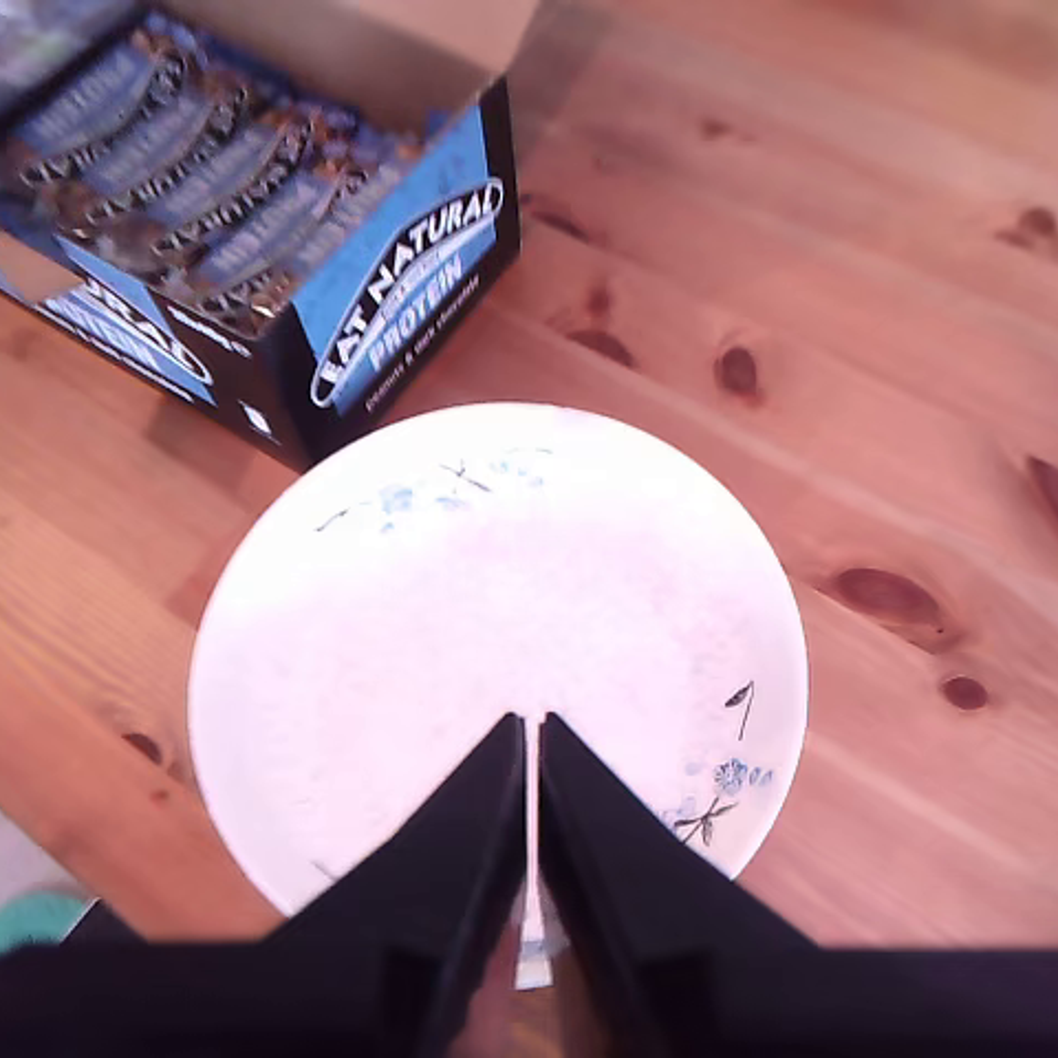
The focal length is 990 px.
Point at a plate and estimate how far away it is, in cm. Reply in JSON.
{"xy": [503, 596], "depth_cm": 35.3}
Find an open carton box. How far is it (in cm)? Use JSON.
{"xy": [239, 199], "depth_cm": 41.1}
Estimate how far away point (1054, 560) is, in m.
0.354
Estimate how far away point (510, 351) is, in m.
0.418
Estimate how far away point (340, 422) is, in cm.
37.9
